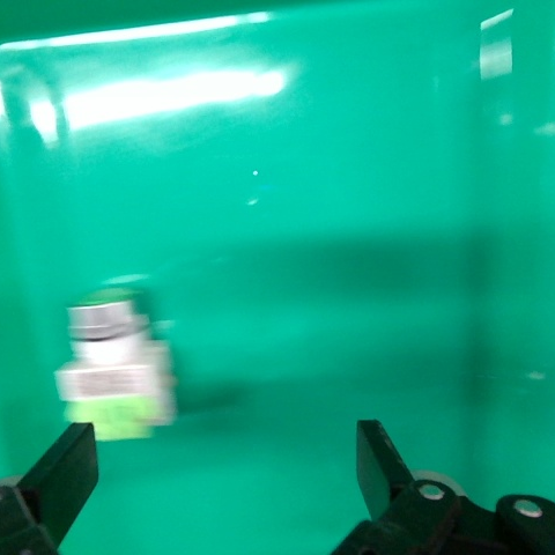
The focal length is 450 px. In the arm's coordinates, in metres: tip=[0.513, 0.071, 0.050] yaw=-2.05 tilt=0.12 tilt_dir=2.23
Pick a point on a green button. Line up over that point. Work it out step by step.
Green button: at (115, 382)
Going straight down, the gripper lands at: (241, 385)
Gap right in the picture ≈ -0.052 m
Gap up in the picture ≈ 0.015 m
Picture right, in the arm's axes = (cos(yaw), sin(yaw)) = (cos(-2.05), sin(-2.05)) = (-0.461, -0.887)
Picture up, in the arm's axes = (-sin(yaw), cos(yaw)) = (0.887, -0.461)
Move = gap right × picture right + gap up × picture up = -0.052 × (-0.461, -0.887) + 0.015 × (0.887, -0.461) = (0.037, 0.039) m
Goal = tip + move = (0.513, 0.071) + (0.037, 0.039) = (0.550, 0.110) m
Distance to move = √(0.037² + 0.039²) = 0.054 m
Already lined up (within 0.02 m)? 0.054 ≥ 0.02, so no
